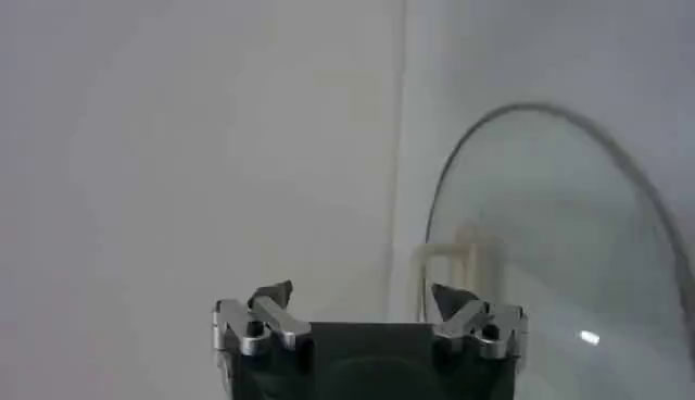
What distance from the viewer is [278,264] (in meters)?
0.581

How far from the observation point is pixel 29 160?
0.515m

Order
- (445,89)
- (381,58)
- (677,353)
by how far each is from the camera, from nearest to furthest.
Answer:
(677,353)
(445,89)
(381,58)

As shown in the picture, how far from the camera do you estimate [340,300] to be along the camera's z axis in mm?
600

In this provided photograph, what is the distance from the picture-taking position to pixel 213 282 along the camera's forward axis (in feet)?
1.889

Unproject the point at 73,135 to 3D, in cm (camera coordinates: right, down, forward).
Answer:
(-39.5, -9.5, 51.6)

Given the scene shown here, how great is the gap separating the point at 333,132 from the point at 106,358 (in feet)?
1.710

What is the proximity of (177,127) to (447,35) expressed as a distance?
1.299 ft

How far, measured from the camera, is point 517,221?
247mm

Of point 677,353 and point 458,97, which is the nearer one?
point 677,353

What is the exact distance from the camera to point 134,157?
533 millimetres

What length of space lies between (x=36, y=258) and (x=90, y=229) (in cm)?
9.3

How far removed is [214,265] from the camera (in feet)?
1.876

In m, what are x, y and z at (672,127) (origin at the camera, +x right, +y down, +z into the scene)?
(0.136, -0.030, 0.148)

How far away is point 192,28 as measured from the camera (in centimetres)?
50.9

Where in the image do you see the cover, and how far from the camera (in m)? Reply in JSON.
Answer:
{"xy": [566, 239], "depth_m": 0.205}

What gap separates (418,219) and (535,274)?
0.774 ft

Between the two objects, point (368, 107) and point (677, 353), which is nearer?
point (677, 353)
